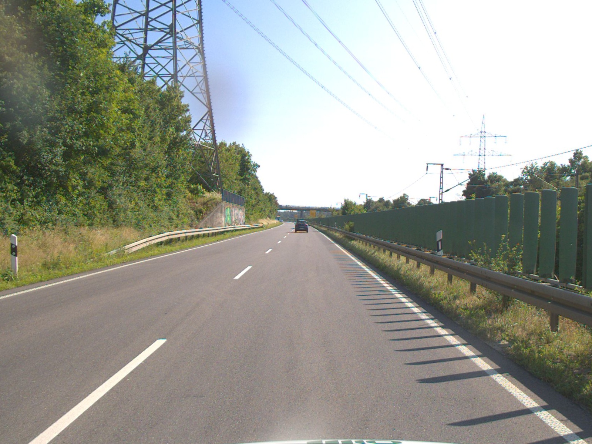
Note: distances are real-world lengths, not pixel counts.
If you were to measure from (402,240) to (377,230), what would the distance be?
24.4ft

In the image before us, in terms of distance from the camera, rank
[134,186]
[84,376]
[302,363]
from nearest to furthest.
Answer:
[84,376], [302,363], [134,186]

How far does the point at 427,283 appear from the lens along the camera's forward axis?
1462 centimetres

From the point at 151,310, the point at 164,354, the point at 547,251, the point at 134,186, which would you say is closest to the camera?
the point at 164,354

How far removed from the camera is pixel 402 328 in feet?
28.6

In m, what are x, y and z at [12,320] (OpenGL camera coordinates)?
(-4.18, -1.38, -9.01)

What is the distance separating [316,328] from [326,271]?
9467 millimetres

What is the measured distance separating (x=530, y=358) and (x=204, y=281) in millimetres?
9596

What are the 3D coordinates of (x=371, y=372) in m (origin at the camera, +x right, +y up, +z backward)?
(0.78, -1.47, -6.09)

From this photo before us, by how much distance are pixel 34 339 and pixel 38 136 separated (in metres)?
15.7

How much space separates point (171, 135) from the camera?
4894 cm

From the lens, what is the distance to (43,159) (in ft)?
72.1

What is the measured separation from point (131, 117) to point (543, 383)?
2418 centimetres

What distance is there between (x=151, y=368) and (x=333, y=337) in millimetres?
2681

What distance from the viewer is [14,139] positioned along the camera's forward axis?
868 inches

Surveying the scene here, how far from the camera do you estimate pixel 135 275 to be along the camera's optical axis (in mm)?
16119

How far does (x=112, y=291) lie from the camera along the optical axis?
41.2 ft

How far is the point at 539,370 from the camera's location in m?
6.22

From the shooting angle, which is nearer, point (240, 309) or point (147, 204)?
point (240, 309)

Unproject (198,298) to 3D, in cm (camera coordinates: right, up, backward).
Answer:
(-186, -141, -1158)

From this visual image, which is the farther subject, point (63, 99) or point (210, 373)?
point (63, 99)

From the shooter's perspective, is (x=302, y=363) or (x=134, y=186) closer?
(x=302, y=363)

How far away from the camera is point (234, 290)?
1298cm
